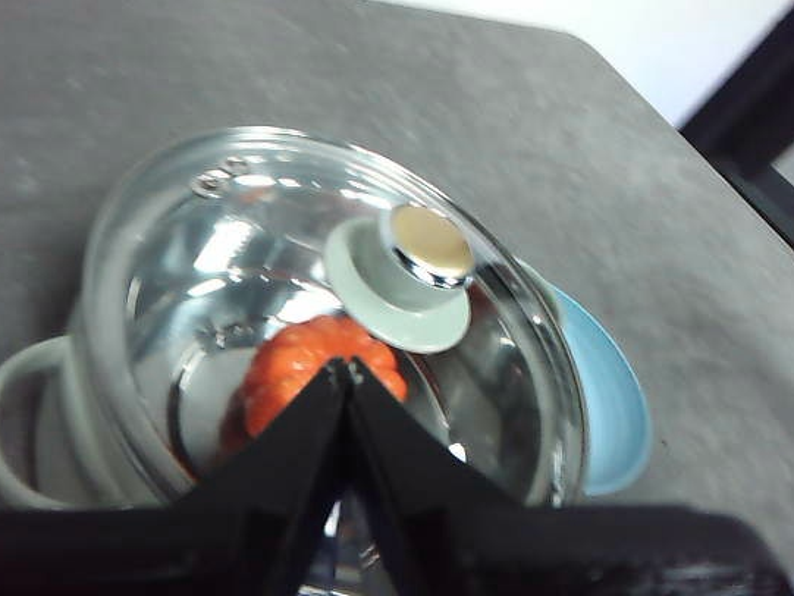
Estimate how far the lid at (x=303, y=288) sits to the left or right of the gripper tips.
2.4 cm left, approximately.
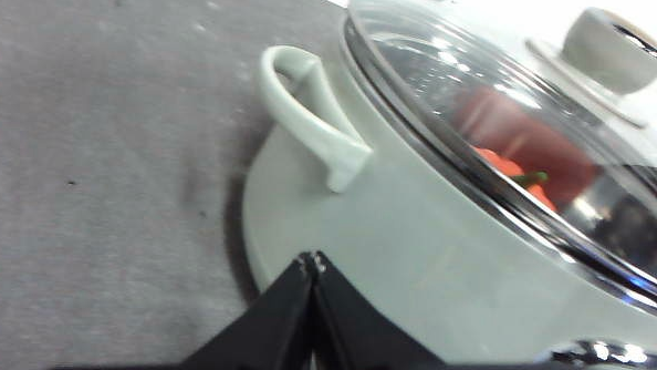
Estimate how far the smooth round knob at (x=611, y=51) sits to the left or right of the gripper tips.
13.1 cm right, approximately.
